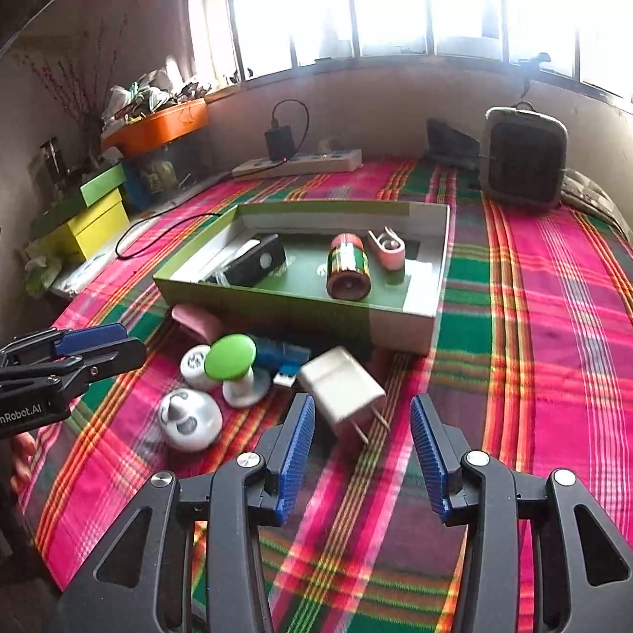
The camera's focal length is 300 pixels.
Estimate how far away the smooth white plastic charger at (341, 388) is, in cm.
16.6
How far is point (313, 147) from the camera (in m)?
0.549
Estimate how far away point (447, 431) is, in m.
0.089
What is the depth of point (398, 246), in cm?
24.6
